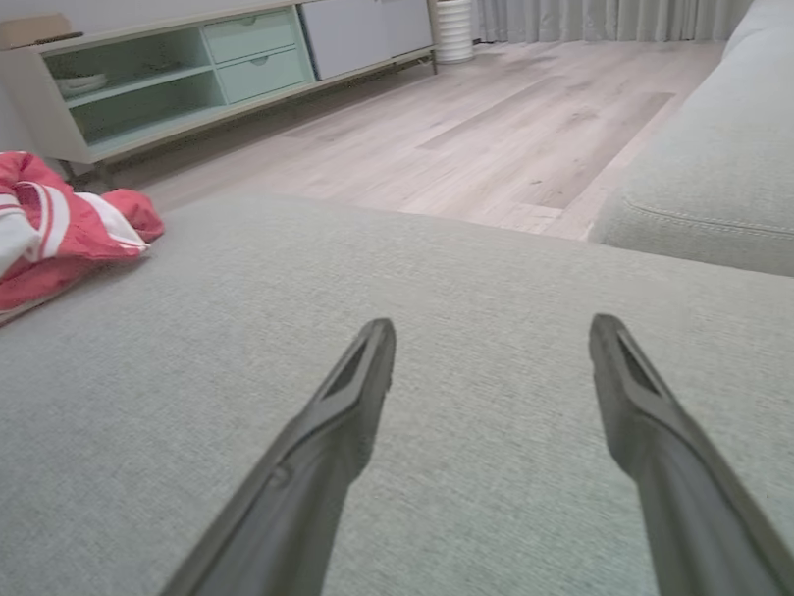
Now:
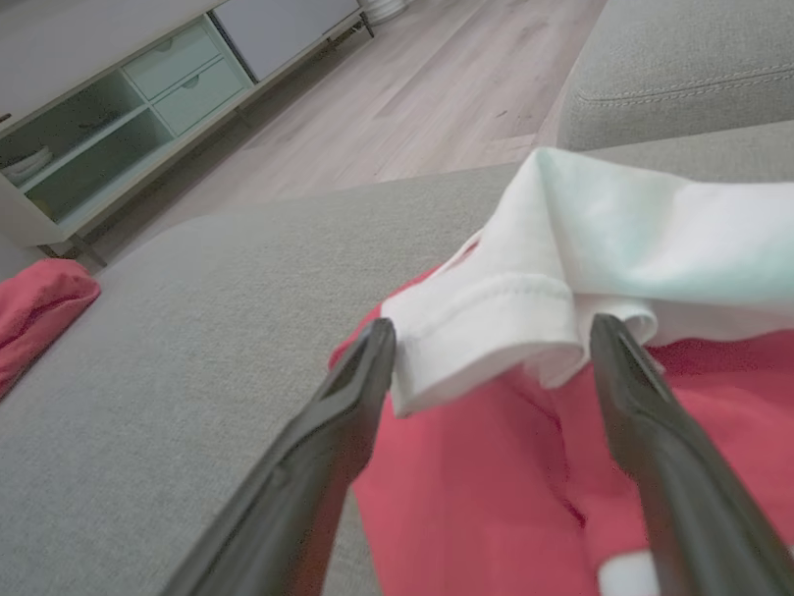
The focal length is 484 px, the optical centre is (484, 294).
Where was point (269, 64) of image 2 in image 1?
[334, 68]
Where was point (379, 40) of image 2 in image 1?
[440, 79]
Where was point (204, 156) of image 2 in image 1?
[245, 128]
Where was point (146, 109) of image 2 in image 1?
[210, 70]
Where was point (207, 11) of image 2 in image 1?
[296, 3]
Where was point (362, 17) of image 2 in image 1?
[431, 53]
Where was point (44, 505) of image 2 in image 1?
[112, 401]
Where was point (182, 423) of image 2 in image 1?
[258, 368]
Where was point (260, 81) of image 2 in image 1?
[322, 80]
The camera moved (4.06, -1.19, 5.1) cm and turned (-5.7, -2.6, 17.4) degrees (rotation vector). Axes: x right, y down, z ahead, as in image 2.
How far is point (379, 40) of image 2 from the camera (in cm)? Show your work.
Match in image 1: (440, 79)
Lens distortion: small
With the camera's turn undone = (440, 79) rotated by (5.7, 2.6, -17.4) degrees = (388, 42)
Parallax in x = 388 - 379 = 9 px, too small to triangulate
Depth ~ 258.1 cm
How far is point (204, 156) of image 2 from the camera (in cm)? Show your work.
Match in image 1: (245, 128)
Lens distortion: small
With the camera's turn undone = (245, 128) rotated by (5.7, 2.6, -17.4) degrees = (219, 156)
Parallax in x = 219 - 204 = 15 px
Pixels from centre = 219 - 484 = -265 px
Depth = (focal length * move right - pixels from centre * move ahead) / parallax = (484 * 4.06 - (-265) * 5.1) / 15 = (1965.04 - (-1351.5)) / 15 = 3316.54 / 15 = 221.1 cm
